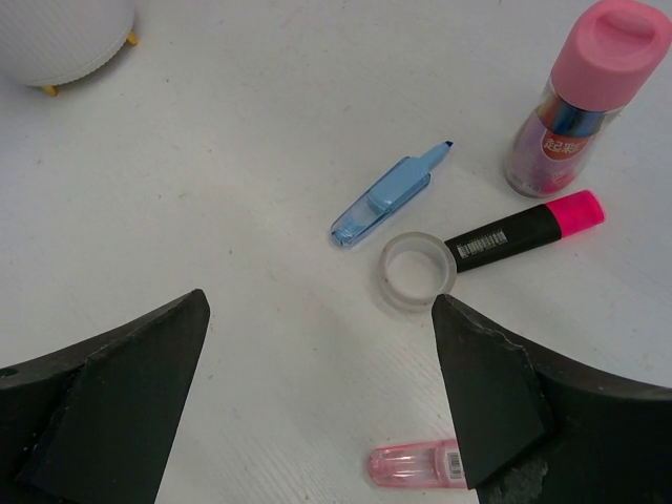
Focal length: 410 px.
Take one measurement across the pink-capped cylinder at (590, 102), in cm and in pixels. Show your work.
Real size ≈ 4.1 cm
Edge pixels: (551, 74), (612, 118)
Size in the image = √((612 - 551)² + (118 - 74)²) = 75 px
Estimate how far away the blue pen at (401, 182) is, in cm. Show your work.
Real size ≈ 11.7 cm
Edge pixels: (333, 240), (450, 142)
Size in the image = √((450 - 333)² + (240 - 142)²) = 153 px
Depth = focal length · real size / size in the image = 410 · 11.7 / 153 = 31.4 cm
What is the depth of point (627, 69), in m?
0.183
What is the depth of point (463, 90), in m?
0.335
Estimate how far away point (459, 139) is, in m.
0.319
